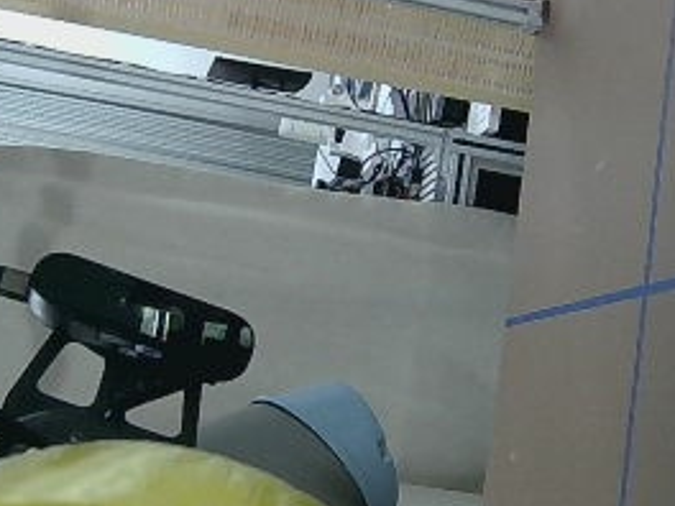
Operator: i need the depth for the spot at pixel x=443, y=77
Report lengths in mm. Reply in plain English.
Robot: From the lens, the spot at pixel x=443, y=77 is about 1951 millimetres away.
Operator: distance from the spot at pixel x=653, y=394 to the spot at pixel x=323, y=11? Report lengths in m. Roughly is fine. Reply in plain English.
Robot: The direct distance between the spot at pixel x=653, y=394 and the spot at pixel x=323, y=11 works out to 1.08 metres.
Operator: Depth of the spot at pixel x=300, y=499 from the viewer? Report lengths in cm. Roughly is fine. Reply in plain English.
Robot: The range from the camera to the spot at pixel x=300, y=499 is 13 centimetres.
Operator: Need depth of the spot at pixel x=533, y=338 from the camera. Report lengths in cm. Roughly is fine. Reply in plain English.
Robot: The distance from the camera to the spot at pixel x=533, y=338 is 129 centimetres.
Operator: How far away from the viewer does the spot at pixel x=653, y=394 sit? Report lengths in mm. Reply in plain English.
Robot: From the viewpoint of this photo, the spot at pixel x=653, y=394 is 973 millimetres away.
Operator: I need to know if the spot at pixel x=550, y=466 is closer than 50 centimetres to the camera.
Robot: no
